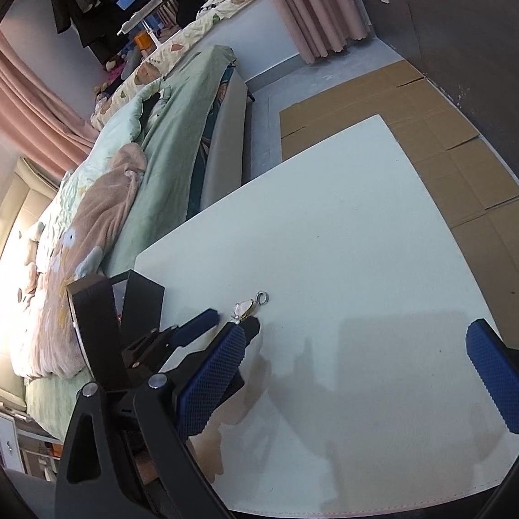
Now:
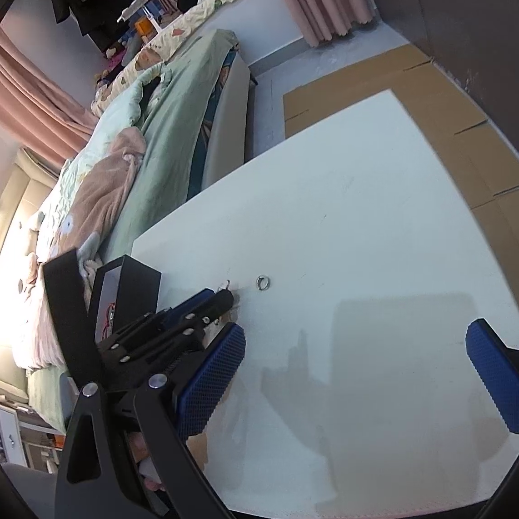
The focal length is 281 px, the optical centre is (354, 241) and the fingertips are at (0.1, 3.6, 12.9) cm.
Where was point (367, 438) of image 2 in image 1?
[369, 442]
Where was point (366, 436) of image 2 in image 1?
[369, 439]
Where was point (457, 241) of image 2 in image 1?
[442, 258]
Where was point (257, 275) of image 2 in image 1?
[257, 291]
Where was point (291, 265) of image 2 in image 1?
[288, 281]
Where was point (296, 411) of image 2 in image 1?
[302, 417]
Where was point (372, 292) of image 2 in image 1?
[367, 307]
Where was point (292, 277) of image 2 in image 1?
[289, 293]
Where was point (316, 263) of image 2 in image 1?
[312, 280]
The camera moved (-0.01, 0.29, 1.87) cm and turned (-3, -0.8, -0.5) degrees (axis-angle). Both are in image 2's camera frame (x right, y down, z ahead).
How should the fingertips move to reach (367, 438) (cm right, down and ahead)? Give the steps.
Match in image 1: (369, 442)
Lens distortion: too large to triangulate
Estimated depth ≈ 15.3 cm
Right of the camera ≈ 0.9 cm
Down from the camera ≈ 13.1 cm
From the fingertips = (right, down, depth) − fingertips = (0.9, 13.1, 15.3) − (0.1, 3.6, 12.9) = (0.8, 9.5, 2.4) cm
Between the fingers? no
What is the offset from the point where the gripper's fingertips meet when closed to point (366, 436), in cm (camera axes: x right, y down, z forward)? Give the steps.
Match in image 1: (369, 439)
Lens distortion: too large to triangulate
Estimated depth ≈ 15.4 cm
Right of the camera ≈ 0.8 cm
Down from the camera ≈ 13.0 cm
From the fingertips = (right, down, depth) − fingertips = (0.8, 13.0, 15.4) − (0.1, 3.6, 12.9) = (0.7, 9.4, 2.5) cm
Between the fingers? no
